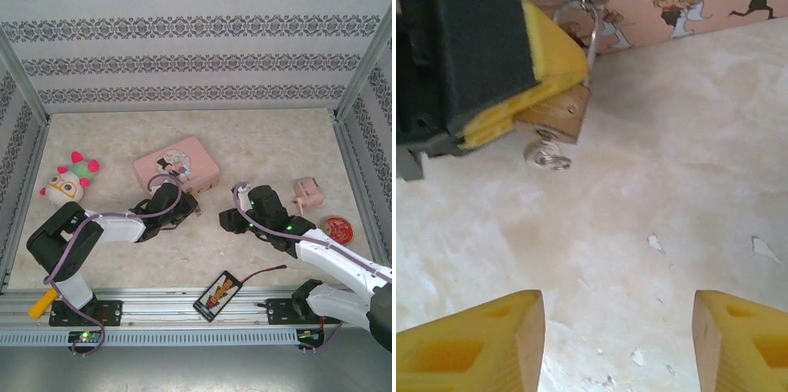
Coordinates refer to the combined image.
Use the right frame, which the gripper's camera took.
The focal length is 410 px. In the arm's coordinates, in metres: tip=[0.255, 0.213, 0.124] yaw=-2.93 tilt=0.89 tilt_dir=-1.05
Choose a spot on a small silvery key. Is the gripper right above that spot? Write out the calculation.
Small silvery key: pixel (545, 153)
Where the gripper would land: (704, 315)
Gap right in the picture ≈ -0.055 m
Gap up in the picture ≈ 0.068 m
Picture right, in the arm's axes = (cos(yaw), sin(yaw)) = (cos(-2.93), sin(-2.93)) = (-0.978, -0.210)
Picture up, in the arm's axes = (-sin(yaw), cos(yaw)) = (0.210, -0.978)
Move = gap right × picture right + gap up × picture up = -0.055 × (-0.978, -0.210) + 0.068 × (0.210, -0.978) = (0.068, -0.055) m
Goal = tip + move = (0.255, 0.213) + (0.068, -0.055) = (0.323, 0.158) m
Distance to move = √(0.068² + (-0.055)²) = 0.087 m
Lined up (within 0.02 m)? 0.087 ≥ 0.02, so no
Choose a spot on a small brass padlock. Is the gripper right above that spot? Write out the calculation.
Small brass padlock: pixel (564, 114)
Where the gripper would land: (704, 315)
Gap right in the picture ≈ -0.043 m
Gap up in the picture ≈ 0.082 m
Picture right, in the arm's axes = (cos(yaw), sin(yaw)) = (cos(-2.93), sin(-2.93)) = (-0.978, -0.210)
Picture up, in the arm's axes = (-sin(yaw), cos(yaw)) = (0.210, -0.978)
Move = gap right × picture right + gap up × picture up = -0.043 × (-0.978, -0.210) + 0.082 × (0.210, -0.978) = (0.059, -0.071) m
Goal = tip + move = (0.255, 0.213) + (0.059, -0.071) = (0.314, 0.142) m
Distance to move = √(0.059² + (-0.071)²) = 0.092 m
Lined up (within 0.02 m)? 0.092 ≥ 0.02, so no
